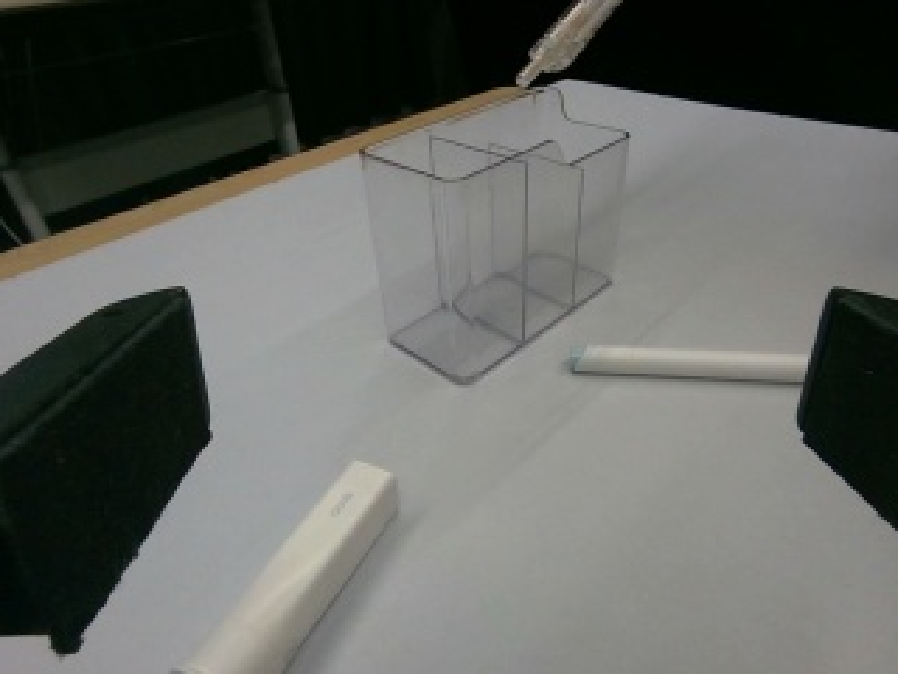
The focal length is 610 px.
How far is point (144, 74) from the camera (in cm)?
157.3
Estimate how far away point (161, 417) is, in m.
0.076
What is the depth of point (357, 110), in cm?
202.6
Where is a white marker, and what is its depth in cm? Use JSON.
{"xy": [253, 644], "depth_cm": 17.0}
